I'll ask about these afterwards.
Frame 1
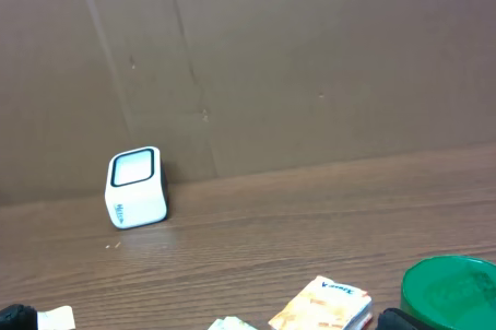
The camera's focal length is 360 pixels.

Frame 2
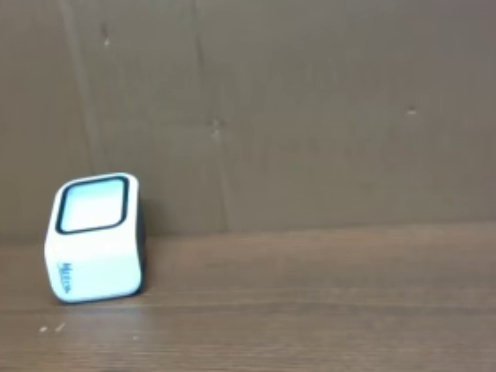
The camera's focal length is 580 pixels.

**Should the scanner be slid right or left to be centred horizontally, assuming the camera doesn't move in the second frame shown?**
right

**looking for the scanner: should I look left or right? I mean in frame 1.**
left

